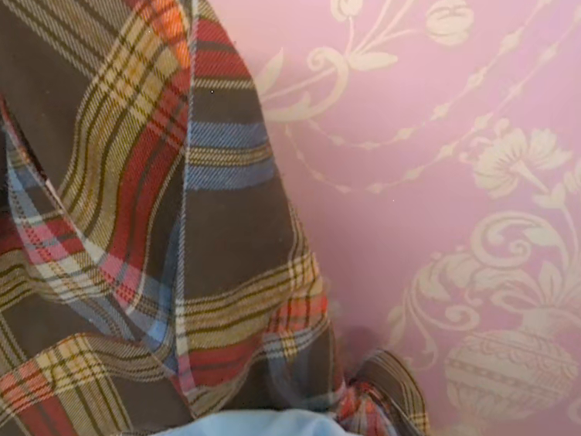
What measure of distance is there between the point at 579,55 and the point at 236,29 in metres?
0.18

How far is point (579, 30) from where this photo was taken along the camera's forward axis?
306 millimetres

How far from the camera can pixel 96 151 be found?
0.514 ft

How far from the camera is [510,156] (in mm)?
349

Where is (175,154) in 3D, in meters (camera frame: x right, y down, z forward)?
(-0.040, -0.020, 0.172)

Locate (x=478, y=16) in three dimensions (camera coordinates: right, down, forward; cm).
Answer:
(9.3, -10.0, 30.8)

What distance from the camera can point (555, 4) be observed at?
0.30 meters

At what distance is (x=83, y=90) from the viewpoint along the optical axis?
0.483 feet

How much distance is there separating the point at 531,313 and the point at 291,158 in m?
0.19

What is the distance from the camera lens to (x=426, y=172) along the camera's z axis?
0.36 meters

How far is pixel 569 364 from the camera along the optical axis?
1.401 ft

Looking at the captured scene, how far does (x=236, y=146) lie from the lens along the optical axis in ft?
0.58

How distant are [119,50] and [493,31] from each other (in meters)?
0.23

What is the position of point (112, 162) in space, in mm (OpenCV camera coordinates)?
(-58, -17, 161)

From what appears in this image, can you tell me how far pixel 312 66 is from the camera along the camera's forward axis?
338 millimetres
